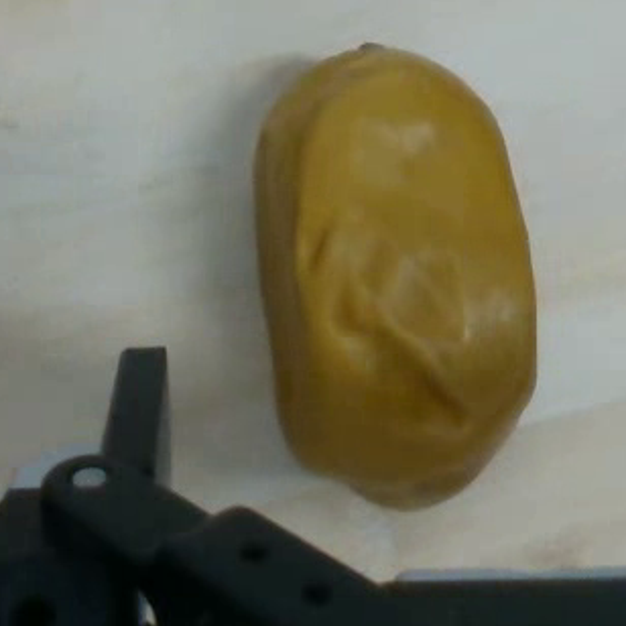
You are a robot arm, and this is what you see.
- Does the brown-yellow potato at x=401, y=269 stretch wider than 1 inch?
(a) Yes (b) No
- (a) Yes
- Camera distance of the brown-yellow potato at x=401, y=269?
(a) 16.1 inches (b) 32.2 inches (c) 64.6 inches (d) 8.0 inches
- (d) 8.0 inches
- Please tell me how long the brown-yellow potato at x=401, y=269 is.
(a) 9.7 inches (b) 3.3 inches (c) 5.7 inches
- (b) 3.3 inches
